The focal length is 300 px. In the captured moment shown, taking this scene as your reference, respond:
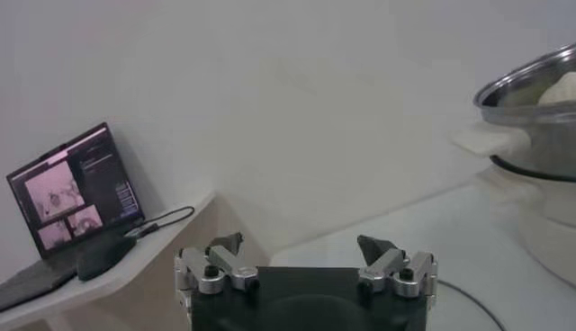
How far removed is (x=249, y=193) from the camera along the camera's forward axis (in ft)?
2.30

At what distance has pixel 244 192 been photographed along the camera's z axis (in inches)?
27.66

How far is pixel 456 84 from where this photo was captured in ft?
1.90

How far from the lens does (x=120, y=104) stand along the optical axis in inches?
27.59

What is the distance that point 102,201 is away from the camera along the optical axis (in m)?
0.74

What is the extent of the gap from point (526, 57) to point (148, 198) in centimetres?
87.4

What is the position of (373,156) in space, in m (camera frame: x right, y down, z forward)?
(0.179, -0.023, 0.636)

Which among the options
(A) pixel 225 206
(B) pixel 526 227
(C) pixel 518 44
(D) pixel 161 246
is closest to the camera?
(B) pixel 526 227

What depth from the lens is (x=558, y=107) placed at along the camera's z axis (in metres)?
0.24

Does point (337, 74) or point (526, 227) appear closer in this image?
point (526, 227)

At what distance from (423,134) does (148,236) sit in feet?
1.90

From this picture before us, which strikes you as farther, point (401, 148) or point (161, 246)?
point (401, 148)

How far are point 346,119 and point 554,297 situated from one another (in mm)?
424

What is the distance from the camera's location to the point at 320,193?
674 millimetres

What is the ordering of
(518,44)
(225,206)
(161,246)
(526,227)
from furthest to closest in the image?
1. (225,206)
2. (518,44)
3. (161,246)
4. (526,227)

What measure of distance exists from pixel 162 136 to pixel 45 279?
1.171 ft

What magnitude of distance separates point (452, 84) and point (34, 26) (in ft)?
3.09

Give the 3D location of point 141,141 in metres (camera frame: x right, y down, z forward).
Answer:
(-0.358, -0.061, 0.714)

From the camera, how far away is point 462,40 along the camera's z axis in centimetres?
55.8

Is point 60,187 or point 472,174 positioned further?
point 60,187

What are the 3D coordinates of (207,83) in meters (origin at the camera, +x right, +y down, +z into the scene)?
(-0.182, -0.185, 0.655)

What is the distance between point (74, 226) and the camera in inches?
30.08

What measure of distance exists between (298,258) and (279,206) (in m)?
0.13
